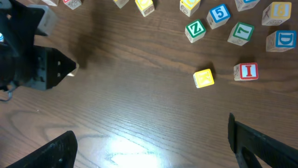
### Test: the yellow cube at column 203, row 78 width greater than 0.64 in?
Yes.

